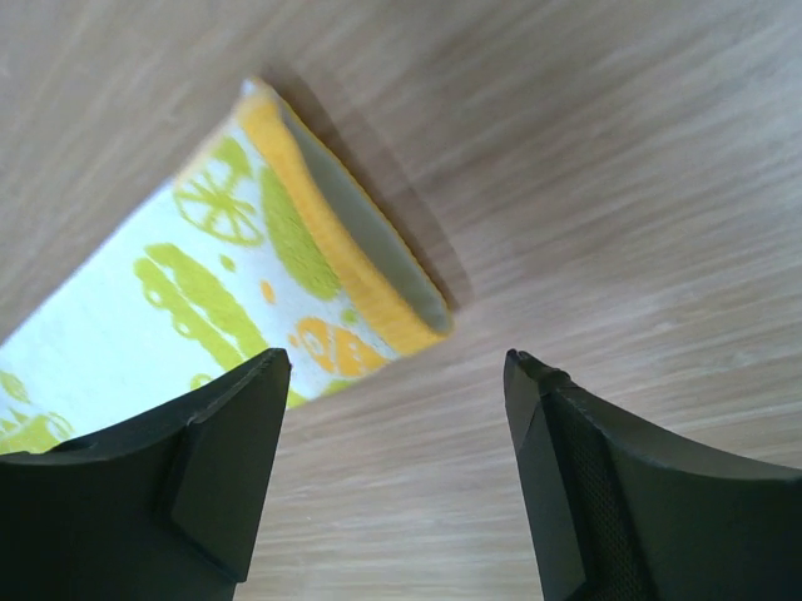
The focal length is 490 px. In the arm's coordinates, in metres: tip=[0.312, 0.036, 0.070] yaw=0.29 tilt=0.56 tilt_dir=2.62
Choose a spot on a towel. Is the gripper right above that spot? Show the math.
Towel: pixel (257, 251)
Where the gripper would land: (447, 292)
Offset right in the picture: about -0.081 m
Offset up in the picture: about 0.008 m
Picture right, in the arm's axes = (cos(yaw), sin(yaw)) = (cos(0.29), sin(0.29)) = (0.958, 0.286)
Picture up, in the arm's axes = (-sin(yaw), cos(yaw)) = (-0.286, 0.958)
Move = offset right * picture right + offset up * picture up = -0.081 * (0.958, 0.286) + 0.008 * (-0.286, 0.958) = (-0.080, -0.016) m
Goal = tip + move = (0.312, 0.036) + (-0.080, -0.016) = (0.232, 0.020) m
Distance to move = sqrt((-0.080)^2 + (-0.016)^2) = 0.082 m
Lined up (within 0.02 m)? 0.082 >= 0.02, so no
